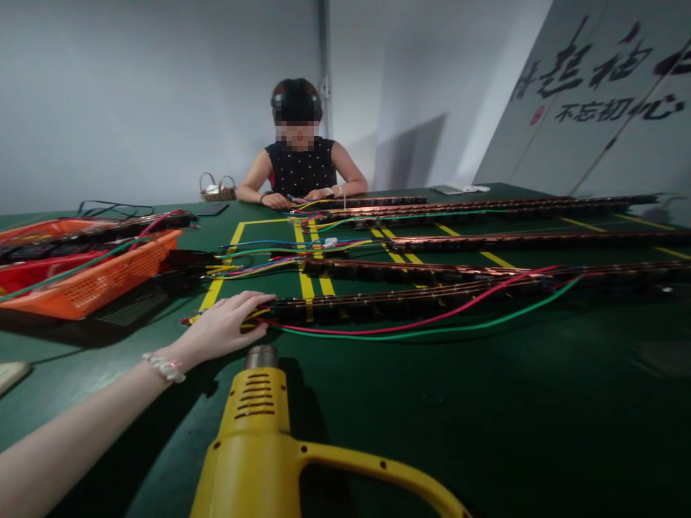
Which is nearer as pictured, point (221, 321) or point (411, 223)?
point (221, 321)

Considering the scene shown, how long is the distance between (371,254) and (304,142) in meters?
0.818

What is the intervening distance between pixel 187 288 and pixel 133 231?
0.228 meters

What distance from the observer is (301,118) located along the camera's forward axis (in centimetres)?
88.7

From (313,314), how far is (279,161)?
100.7cm

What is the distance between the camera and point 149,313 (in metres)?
0.357

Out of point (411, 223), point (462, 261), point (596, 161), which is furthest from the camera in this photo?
point (596, 161)

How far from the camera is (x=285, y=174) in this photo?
1071mm

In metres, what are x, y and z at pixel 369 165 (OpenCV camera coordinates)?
(0.242, -1.260, 2.372)

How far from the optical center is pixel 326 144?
1.027 metres

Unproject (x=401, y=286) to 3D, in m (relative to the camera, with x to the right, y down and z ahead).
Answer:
(0.105, 0.071, 0.448)

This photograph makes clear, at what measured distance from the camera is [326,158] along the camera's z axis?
104.8 centimetres

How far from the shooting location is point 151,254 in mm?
426

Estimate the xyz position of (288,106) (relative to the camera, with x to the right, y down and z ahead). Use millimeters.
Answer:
(-202, -721, 812)

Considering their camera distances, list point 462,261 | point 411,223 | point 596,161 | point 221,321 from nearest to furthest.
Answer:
point 221,321, point 462,261, point 411,223, point 596,161

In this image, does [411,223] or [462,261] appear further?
[411,223]

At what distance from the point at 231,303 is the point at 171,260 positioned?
1.107ft

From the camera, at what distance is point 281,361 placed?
0.283m

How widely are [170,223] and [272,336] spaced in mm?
396

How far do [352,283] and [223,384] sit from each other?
11.08 inches

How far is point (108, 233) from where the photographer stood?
45.1 centimetres

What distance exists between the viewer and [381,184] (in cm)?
262.3
